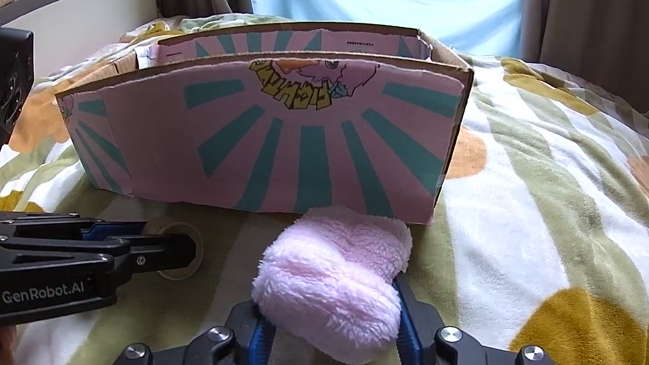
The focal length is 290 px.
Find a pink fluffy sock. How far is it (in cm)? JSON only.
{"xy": [322, 285], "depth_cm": 8.6}
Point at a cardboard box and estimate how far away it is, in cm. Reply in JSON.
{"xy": [257, 132], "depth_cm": 15.3}
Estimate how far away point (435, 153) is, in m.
0.148
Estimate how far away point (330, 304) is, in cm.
8.2
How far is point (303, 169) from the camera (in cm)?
16.5
